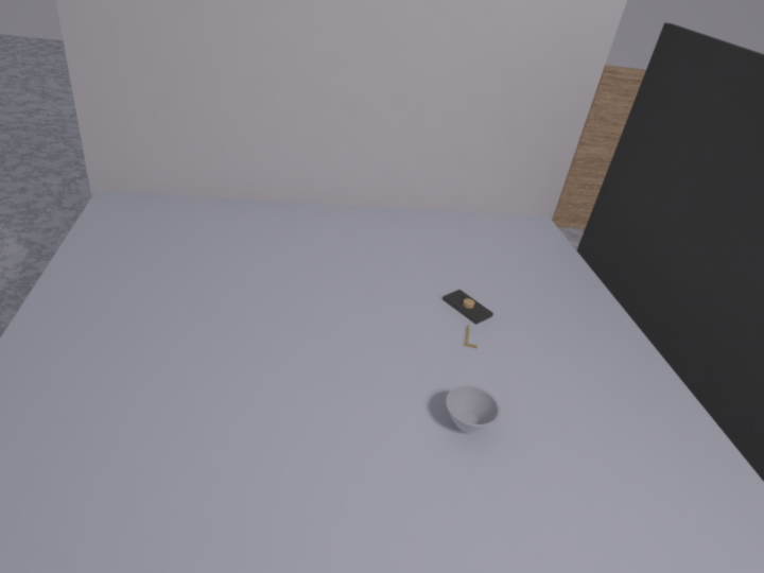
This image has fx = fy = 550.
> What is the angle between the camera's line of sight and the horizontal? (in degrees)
34 deg
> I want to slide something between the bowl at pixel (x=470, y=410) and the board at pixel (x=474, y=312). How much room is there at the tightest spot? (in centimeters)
22 cm
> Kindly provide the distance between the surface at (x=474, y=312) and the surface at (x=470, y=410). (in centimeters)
26 cm
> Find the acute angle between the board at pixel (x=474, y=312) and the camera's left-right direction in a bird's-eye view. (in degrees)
50 deg
